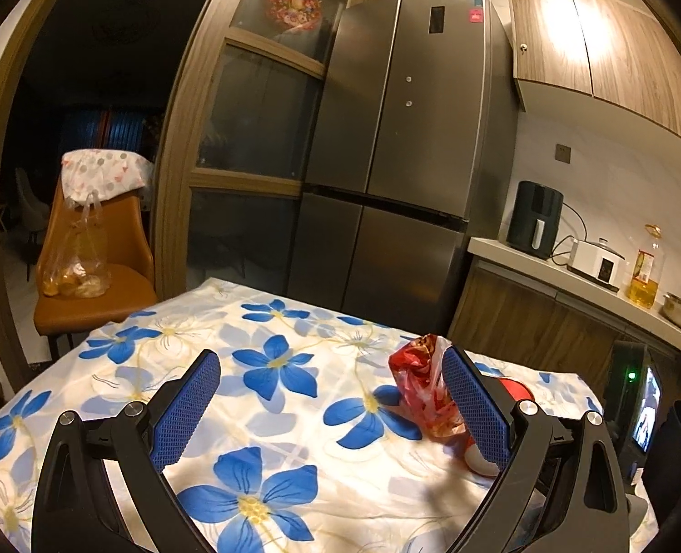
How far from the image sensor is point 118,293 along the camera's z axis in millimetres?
655

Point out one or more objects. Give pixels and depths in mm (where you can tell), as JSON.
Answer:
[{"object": "counter", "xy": [562, 277], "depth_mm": 629}, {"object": "steel fridge", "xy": [403, 168], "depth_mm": 830}, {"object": "oil bottle", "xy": [646, 277]}, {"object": "orange chair", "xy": [62, 313]}, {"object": "plastic bag", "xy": [78, 277]}, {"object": "wrapper", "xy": [421, 395], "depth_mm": 226}]

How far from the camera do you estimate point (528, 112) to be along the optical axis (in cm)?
100.3

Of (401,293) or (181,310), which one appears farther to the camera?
(401,293)

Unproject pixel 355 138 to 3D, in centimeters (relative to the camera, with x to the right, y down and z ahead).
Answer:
(5.8, -51.0, 93.7)

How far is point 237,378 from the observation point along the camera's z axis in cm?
24.5

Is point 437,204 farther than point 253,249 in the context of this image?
No

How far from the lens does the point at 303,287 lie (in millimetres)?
1209

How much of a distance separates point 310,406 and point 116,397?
18.1 centimetres

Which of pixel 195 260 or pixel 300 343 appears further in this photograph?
pixel 195 260

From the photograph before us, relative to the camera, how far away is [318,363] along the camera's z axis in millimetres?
308

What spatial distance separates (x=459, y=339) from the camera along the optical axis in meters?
0.897

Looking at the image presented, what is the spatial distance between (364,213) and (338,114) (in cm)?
43.9

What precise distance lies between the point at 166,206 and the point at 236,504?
958 mm

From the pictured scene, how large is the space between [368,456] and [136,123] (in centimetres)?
436.9

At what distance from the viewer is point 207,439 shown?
16.4 cm

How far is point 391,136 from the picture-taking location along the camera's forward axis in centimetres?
83.9

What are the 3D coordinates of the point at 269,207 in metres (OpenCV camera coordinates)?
(-0.312, -0.303, 1.166)
